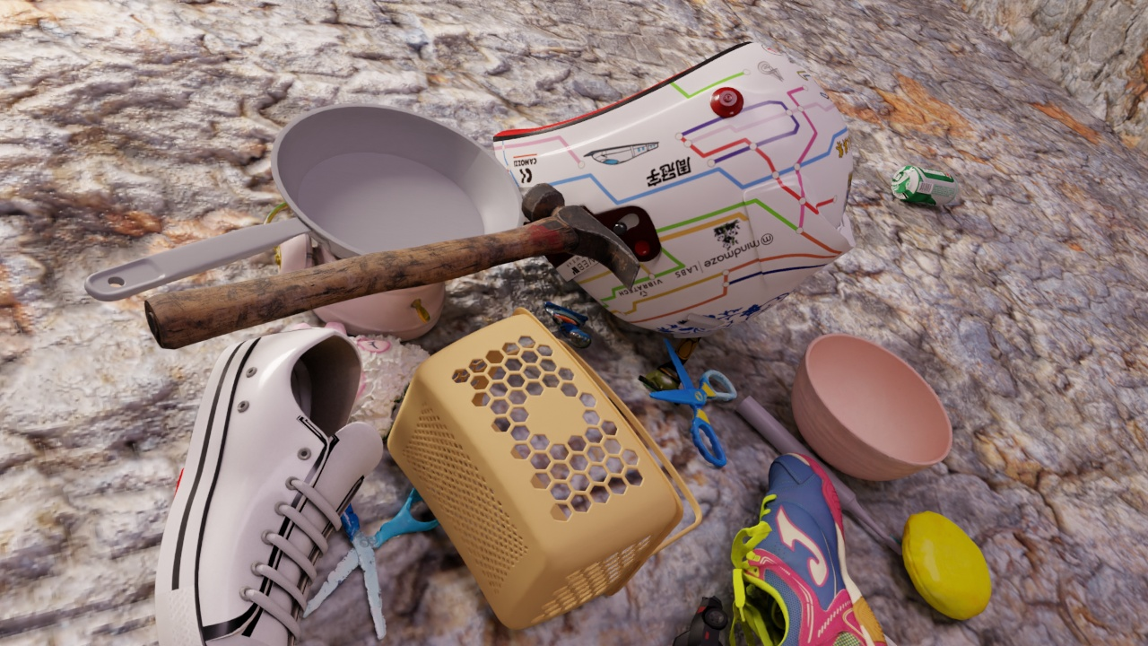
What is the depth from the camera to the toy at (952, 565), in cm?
70.2
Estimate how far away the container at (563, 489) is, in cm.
56.5
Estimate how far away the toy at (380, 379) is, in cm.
60.5
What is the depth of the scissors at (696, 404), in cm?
73.2
